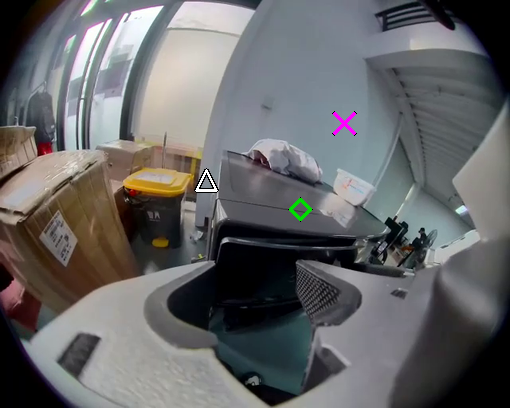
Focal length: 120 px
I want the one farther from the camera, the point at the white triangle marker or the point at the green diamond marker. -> The point at the white triangle marker, by depth.
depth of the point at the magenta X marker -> Close to 887 mm.
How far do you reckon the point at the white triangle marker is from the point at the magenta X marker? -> It comes to 1406 mm.
